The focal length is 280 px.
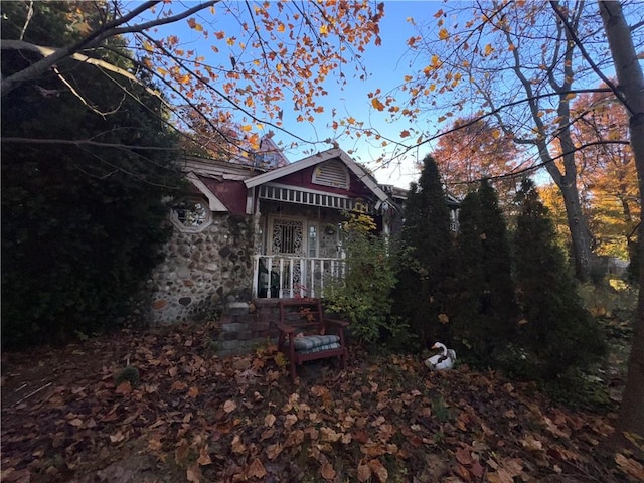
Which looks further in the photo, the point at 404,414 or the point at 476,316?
the point at 476,316

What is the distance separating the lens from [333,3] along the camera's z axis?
4066 millimetres

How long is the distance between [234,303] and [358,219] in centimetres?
306

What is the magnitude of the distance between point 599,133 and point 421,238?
9.44ft

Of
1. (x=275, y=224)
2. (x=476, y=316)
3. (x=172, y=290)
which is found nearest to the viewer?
(x=476, y=316)

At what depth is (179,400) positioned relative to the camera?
319 cm

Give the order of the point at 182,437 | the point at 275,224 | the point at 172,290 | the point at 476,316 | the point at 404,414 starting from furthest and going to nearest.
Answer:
the point at 275,224 > the point at 172,290 > the point at 476,316 > the point at 404,414 > the point at 182,437

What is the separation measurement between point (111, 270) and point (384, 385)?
16.1 ft

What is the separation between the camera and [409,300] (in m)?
4.91

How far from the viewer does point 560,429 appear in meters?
2.86

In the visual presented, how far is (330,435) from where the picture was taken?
2.58 metres

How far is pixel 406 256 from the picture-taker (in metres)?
4.98

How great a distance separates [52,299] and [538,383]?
711 centimetres

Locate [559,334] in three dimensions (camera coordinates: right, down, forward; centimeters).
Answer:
(298, 117, 349)

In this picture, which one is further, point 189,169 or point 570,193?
point 570,193

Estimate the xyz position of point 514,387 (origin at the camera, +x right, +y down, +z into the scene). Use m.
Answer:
(2.54, 1.93, 3.68)

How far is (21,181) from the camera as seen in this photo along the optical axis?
157 inches

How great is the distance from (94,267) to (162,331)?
1.65m

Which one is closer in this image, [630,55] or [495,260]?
[630,55]

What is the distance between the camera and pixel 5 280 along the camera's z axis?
156 inches

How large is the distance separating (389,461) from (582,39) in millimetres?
5207

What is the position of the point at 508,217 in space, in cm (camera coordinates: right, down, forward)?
(369, -47, 551)

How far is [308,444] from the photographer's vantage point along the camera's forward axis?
2533 mm
